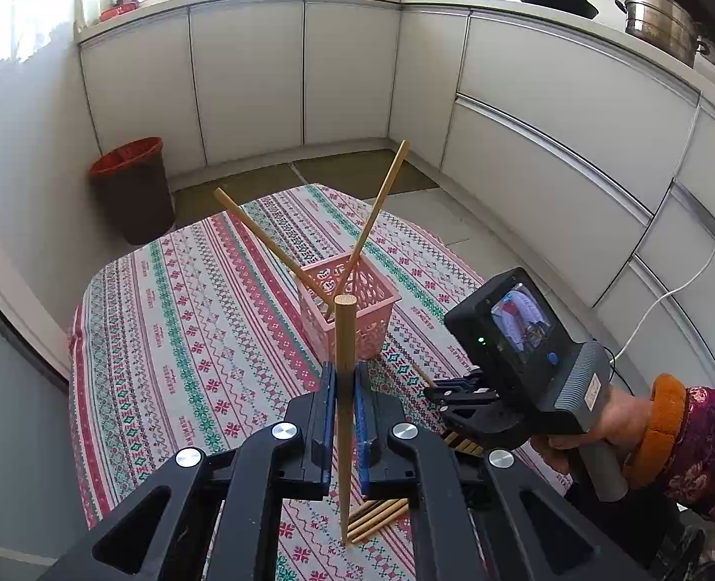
Q1. How far into the scene is the point at <86, 237>, counting from the camera?
A1. Roughly 61.0cm

Q2. Which has the larger distance to the camera, the point at <466, 389> or the point at <346, 115>?
A2. The point at <346, 115>

Q3. What's the range from the camera to the point at <199, 69>?
A3. Roughly 74.6cm

Q4. Estimate the camera's range to the point at <596, 324>.
A4. Roughly 68.5cm

Q5. Does the point at <365, 150> appear deeper in the image than the point at <575, 352>? Reply YES or NO.
A5. YES

Q6. Report the point-to-point distance between the point at <86, 237> and the point at <365, 150>.
A6. Roughly 119.5cm

